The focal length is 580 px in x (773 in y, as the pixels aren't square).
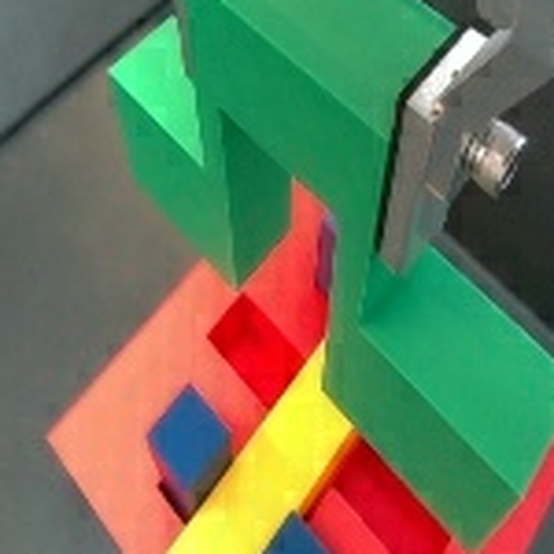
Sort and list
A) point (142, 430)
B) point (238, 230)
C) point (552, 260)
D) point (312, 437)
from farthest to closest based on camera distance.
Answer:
point (552, 260) > point (142, 430) > point (312, 437) > point (238, 230)

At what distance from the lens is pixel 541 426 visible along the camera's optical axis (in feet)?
0.496

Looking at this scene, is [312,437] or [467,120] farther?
[312,437]

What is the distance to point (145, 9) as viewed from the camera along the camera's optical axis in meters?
0.545

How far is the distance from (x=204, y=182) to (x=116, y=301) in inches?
10.18

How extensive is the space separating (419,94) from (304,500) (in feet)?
0.714

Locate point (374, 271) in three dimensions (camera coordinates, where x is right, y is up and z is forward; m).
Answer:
(0.025, 0.001, 0.150)

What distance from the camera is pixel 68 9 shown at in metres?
0.506

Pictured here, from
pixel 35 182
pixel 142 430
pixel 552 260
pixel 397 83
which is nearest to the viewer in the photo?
pixel 397 83

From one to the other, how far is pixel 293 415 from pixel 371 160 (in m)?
0.203

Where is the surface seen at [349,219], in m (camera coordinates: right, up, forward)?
(0.018, 0.011, 0.141)

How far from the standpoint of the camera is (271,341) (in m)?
0.385

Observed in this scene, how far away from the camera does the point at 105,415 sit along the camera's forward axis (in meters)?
0.340

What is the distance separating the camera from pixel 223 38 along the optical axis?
14.4 centimetres

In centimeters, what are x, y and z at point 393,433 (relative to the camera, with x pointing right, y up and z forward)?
(3.6, -3.6, 17.8)

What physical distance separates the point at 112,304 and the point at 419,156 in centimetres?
35.0

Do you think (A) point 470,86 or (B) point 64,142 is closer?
(A) point 470,86

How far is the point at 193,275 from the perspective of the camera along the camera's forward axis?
37.8 cm

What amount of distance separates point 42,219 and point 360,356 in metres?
0.360

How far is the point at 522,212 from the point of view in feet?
1.284

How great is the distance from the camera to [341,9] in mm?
135

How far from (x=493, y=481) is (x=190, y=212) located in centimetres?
12.2

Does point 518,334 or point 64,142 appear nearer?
point 518,334
